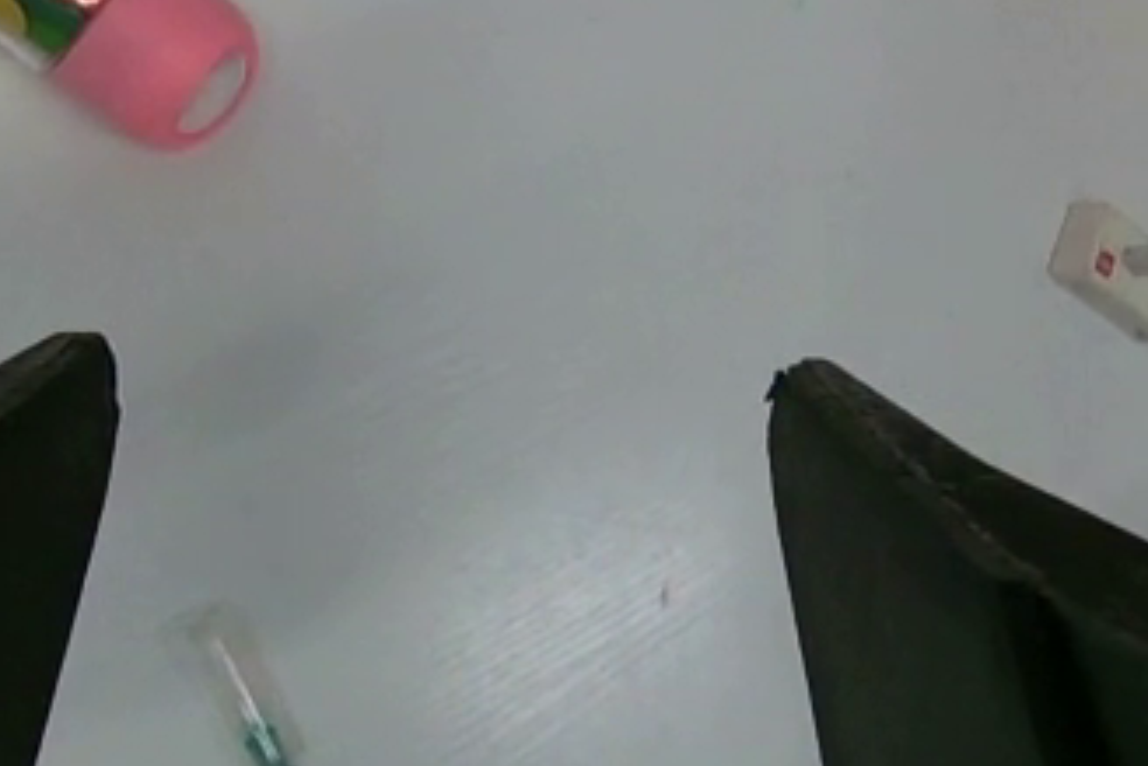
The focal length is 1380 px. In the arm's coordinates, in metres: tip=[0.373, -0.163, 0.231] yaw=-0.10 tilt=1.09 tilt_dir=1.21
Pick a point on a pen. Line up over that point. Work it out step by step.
Pen: pixel (229, 652)
Where the gripper would land: (78, 405)
Gap right in the image ≈ 0.041 m
Gap up in the image ≈ -0.062 m
Image right, in the arm's axes = (cos(yaw), sin(yaw)) = (cos(-0.10), sin(-0.10)) = (0.995, -0.100)
Image up, in the arm's axes = (-sin(yaw), cos(yaw)) = (0.100, 0.995)
Move = gap right × image right + gap up × image up = 0.041 × (0.995, -0.100) + (-0.062) × (0.100, 0.995) = (0.035, -0.066) m
Target = tip + move = (0.373, -0.163) + (0.035, -0.066) = (0.408, -0.229) m
Length of the move = √(0.035² + (-0.066)²) = 0.075 m
Lined up before the move (within 0.02 m)? 0.075 ≥ 0.02, so no
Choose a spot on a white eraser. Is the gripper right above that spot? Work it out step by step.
White eraser: pixel (1107, 257)
Where the gripper would land: (78, 405)
Gap right in the image ≈ 0.352 m
Gap up in the image ≈ 0.058 m
Image right, in the arm's axes = (cos(yaw), sin(yaw)) = (cos(-0.10), sin(-0.10)) = (0.995, -0.100)
Image up, in the arm's axes = (-sin(yaw), cos(yaw)) = (0.100, 0.995)
Move = gap right × image right + gap up × image up = 0.352 × (0.995, -0.100) + 0.058 × (0.100, 0.995) = (0.356, 0.023) m
Target = tip + move = (0.373, -0.163) + (0.356, 0.023) = (0.729, -0.140) m
Length of the move = √(0.356² + 0.023²) = 0.357 m
Lined up (within 0.02 m)? 0.357 ≥ 0.02, so no
